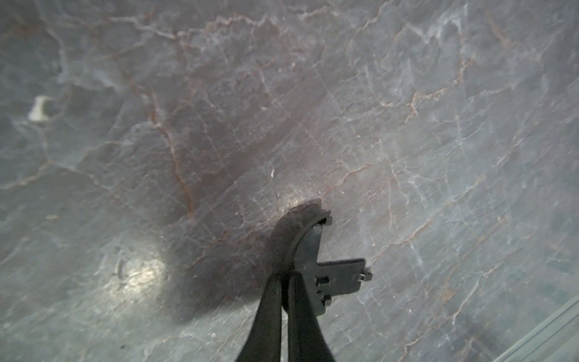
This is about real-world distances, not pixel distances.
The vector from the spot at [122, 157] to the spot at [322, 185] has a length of 0.078 m.
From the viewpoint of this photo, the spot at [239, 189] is 0.083 m away.
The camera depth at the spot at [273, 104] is 0.079 m.
